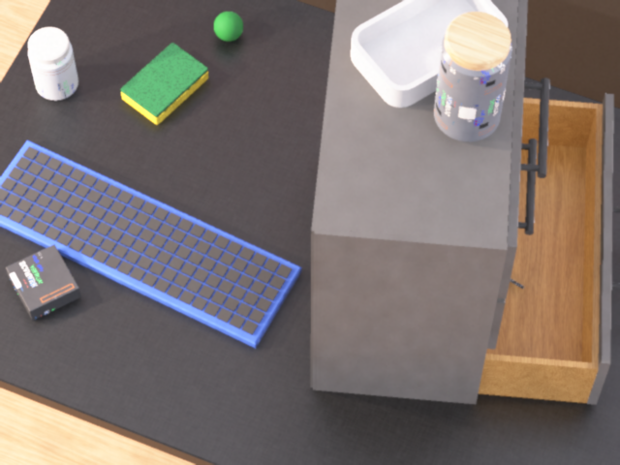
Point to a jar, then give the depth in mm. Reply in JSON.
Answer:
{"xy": [52, 63], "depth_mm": 2427}

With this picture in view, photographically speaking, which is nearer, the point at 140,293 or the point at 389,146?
the point at 389,146

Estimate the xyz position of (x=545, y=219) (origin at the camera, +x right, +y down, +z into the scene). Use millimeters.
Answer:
(322, -18, 2399)

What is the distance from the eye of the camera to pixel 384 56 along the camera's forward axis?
6.699 feet

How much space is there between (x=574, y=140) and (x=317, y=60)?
39.0 cm

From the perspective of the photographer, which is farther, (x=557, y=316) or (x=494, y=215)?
(x=557, y=316)

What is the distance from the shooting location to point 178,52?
251.8 cm

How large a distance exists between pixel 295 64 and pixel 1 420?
97.9 centimetres

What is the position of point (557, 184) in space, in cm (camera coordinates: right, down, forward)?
(34.1, -6.6, 242.6)

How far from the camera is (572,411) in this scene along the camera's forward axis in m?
2.27

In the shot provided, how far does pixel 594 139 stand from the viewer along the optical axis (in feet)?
7.76

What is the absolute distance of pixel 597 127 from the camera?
7.728ft

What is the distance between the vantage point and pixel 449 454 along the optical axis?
223.8 cm

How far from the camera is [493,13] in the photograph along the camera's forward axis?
6.683 feet

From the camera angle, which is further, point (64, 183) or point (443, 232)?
point (64, 183)

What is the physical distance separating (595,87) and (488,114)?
1009 millimetres

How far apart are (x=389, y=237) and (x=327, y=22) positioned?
0.72 meters

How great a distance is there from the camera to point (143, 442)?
7.439 feet
